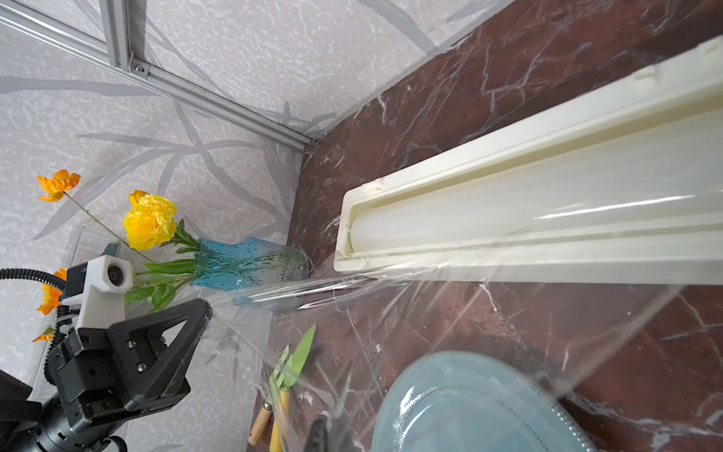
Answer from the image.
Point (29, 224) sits 49.2 cm from the camera.
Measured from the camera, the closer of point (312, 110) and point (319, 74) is point (319, 74).
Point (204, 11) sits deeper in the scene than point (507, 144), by 22.2 cm.
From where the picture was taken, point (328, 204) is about 59.6 cm away.
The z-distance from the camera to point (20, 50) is 50.7 cm.
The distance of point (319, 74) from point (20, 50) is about 51.9 cm.
